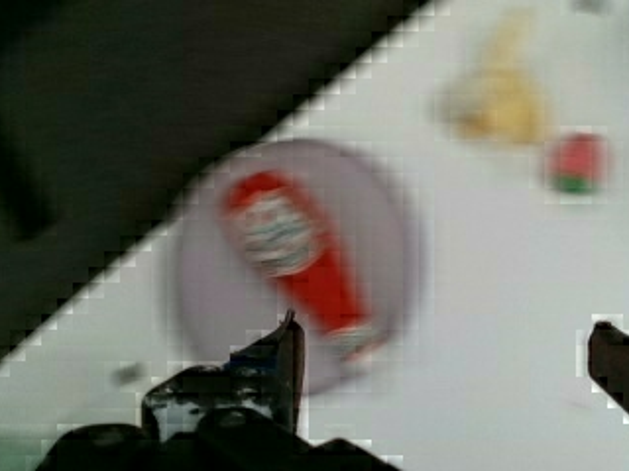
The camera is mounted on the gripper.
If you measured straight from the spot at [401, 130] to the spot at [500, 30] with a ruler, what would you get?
about 123 millimetres
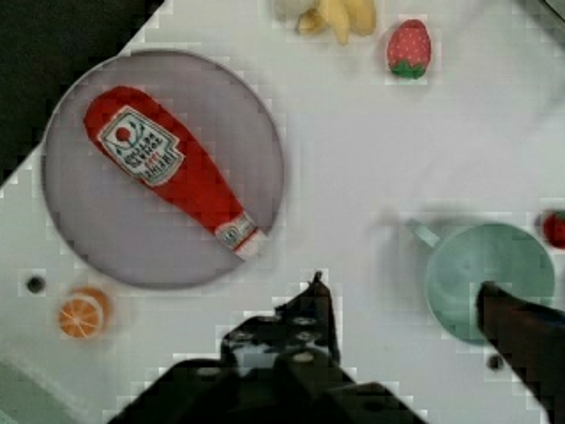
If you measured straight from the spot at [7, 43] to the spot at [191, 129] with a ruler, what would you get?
about 879 millimetres
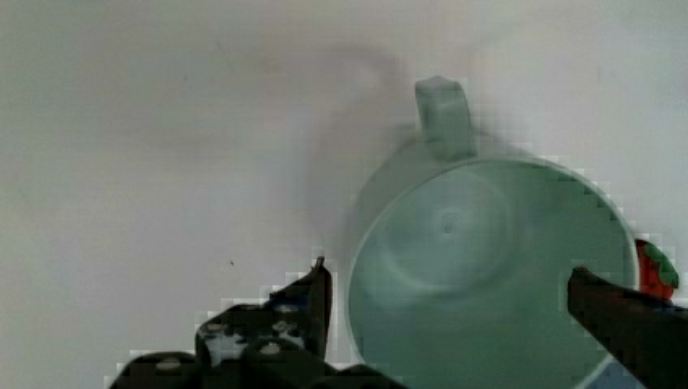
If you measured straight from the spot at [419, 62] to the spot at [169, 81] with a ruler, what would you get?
about 129 millimetres
